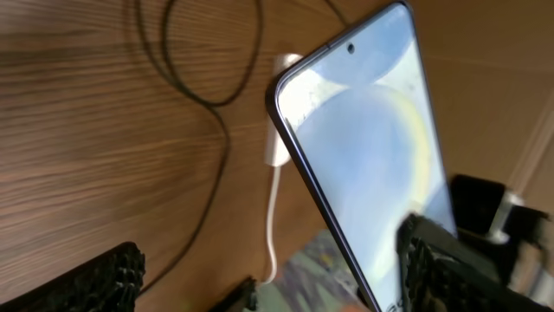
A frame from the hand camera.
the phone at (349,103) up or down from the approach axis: up
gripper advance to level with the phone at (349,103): 4 cm
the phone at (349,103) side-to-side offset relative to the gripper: 3 cm right
